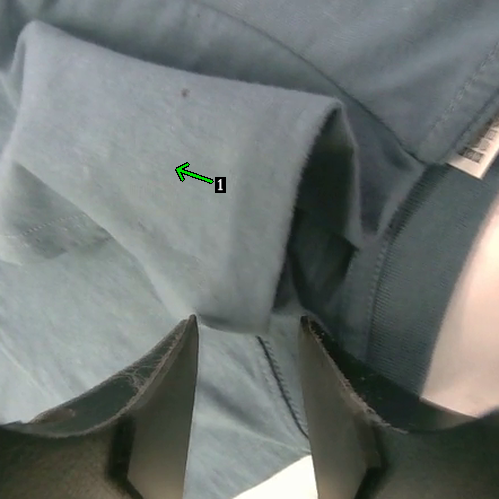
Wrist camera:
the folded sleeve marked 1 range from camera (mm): 114
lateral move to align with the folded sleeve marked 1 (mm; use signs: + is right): -18
